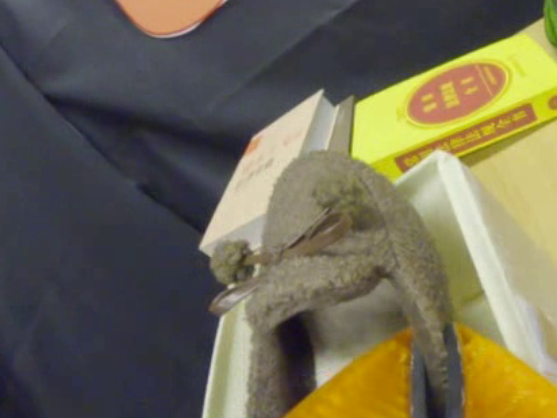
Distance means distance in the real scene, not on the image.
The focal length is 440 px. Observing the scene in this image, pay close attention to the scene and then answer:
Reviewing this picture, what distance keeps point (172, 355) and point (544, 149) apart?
2.944 feet

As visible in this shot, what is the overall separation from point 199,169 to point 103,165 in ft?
0.798

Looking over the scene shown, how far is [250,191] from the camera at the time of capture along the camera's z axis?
565 millimetres

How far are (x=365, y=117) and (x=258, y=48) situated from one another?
0.361m

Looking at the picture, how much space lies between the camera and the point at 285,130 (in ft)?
2.065

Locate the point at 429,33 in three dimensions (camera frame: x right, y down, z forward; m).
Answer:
(0.257, -0.363, 0.688)

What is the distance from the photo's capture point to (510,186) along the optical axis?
38.5 cm

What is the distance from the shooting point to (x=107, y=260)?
918 millimetres

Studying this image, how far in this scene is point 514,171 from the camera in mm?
393

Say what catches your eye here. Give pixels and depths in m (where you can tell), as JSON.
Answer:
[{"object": "grey-brown fuzzy shoe", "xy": [345, 249]}, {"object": "storage box", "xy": [507, 276]}, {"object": "yellow box", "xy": [467, 107], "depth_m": 0.422}]

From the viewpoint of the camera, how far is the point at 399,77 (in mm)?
763

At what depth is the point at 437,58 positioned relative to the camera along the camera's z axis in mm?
719

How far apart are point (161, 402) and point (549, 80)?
1010 millimetres

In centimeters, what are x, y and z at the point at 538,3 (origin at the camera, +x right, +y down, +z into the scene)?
(44.5, -42.5, 59.4)

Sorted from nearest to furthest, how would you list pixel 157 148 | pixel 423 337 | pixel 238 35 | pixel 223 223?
1. pixel 423 337
2. pixel 223 223
3. pixel 238 35
4. pixel 157 148

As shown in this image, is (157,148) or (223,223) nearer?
(223,223)

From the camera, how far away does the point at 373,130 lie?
19.67 inches

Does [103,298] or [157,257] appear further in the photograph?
[157,257]
